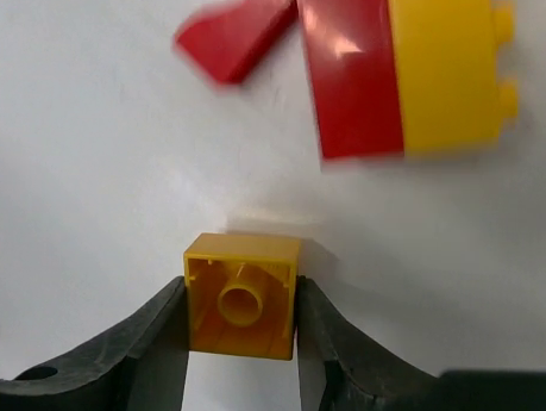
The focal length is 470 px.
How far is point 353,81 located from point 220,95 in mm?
53

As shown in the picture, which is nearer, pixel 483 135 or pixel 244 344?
pixel 483 135

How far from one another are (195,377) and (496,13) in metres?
0.149

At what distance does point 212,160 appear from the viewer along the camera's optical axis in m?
0.150

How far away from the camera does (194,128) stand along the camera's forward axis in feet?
0.490

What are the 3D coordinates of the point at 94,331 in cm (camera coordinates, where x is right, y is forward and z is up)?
(-7.1, 18.1, -5.0)

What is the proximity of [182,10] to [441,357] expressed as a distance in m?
0.133

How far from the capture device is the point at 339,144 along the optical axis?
0.108 metres

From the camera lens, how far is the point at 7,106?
16.7 cm

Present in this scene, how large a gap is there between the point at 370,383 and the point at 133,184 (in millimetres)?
116

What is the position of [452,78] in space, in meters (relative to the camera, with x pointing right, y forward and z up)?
(0.037, 0.099, 0.026)

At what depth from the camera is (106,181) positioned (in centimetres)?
16.3

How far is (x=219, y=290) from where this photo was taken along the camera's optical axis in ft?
0.464

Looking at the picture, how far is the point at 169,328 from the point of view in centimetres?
10.7

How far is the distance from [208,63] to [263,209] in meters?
0.047

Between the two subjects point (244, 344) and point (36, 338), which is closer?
point (244, 344)

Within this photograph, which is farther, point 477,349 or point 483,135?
point 477,349

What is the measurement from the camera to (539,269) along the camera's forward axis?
132 millimetres

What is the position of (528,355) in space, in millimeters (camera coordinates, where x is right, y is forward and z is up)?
(76, 138, -45)

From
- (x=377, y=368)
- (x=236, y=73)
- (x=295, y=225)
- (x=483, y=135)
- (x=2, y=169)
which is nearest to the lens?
(x=377, y=368)

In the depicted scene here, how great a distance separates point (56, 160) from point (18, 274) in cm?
5.4

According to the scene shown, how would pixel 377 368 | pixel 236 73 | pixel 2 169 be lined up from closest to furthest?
1. pixel 377 368
2. pixel 236 73
3. pixel 2 169

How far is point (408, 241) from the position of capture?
0.459ft
